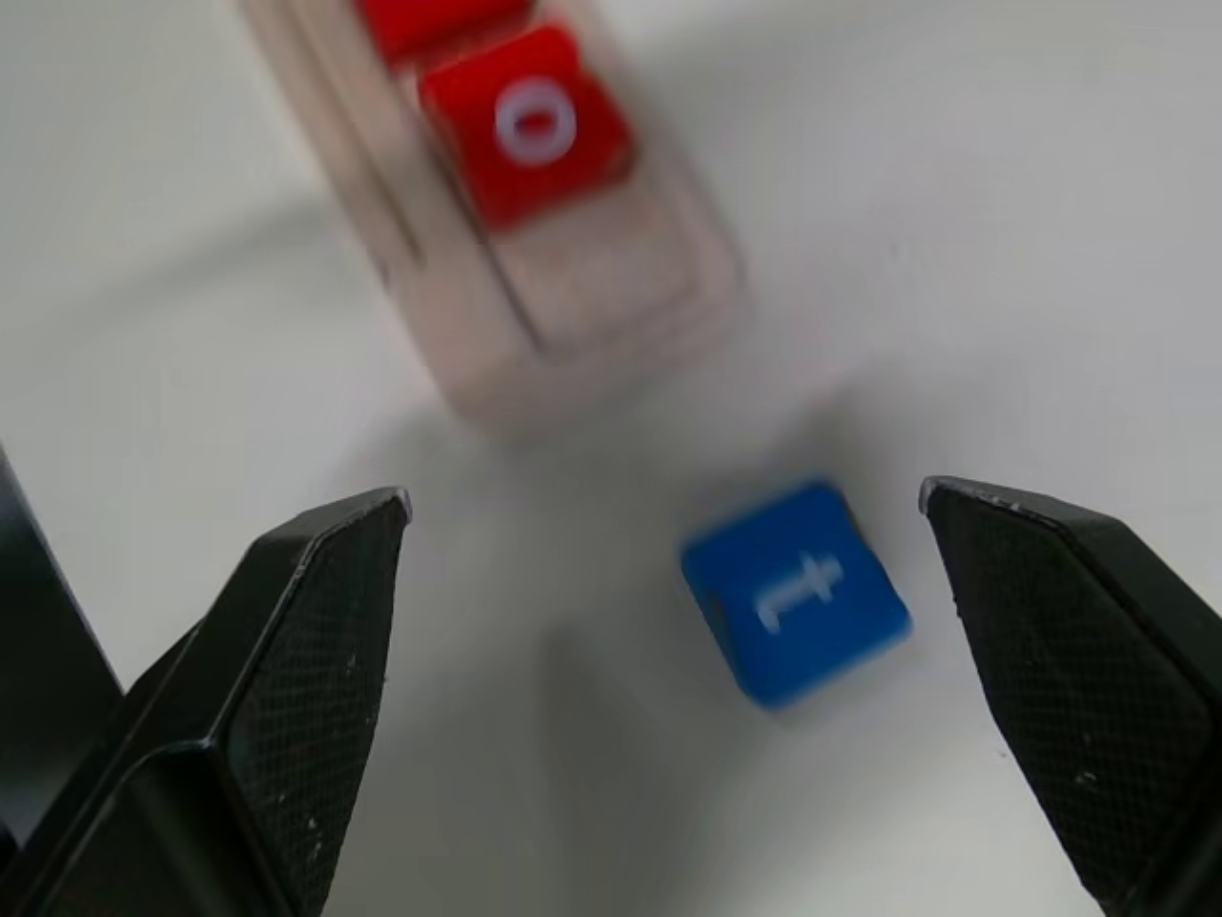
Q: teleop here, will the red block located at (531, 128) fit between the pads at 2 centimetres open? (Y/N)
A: N.
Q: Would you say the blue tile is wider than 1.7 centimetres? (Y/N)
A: Y.
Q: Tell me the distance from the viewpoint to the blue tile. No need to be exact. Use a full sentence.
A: The estimated depth of the blue tile from the camera is 13 centimetres.
